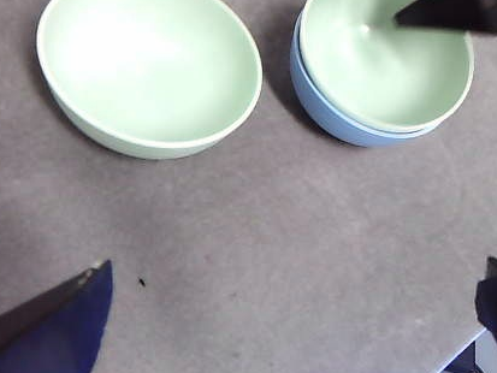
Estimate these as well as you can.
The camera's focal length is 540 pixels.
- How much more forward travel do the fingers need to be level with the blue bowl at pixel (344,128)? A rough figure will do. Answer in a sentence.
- Along the gripper's pointing direction, the blue bowl at pixel (344,128) lies ahead of the fingertips by 28 cm.
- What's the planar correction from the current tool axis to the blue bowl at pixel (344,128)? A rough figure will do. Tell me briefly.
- Move 3 cm to the right and 4 cm down.
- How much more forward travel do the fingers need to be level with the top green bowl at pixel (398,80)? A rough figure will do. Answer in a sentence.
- Along the gripper's pointing direction, the top green bowl at pixel (398,80) lies ahead of the fingertips by 35 cm.
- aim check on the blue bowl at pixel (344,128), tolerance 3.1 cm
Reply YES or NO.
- NO
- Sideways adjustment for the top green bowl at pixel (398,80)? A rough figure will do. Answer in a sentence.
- The side offset from the fingertips to the top green bowl at pixel (398,80) works out to 8 cm to the right.
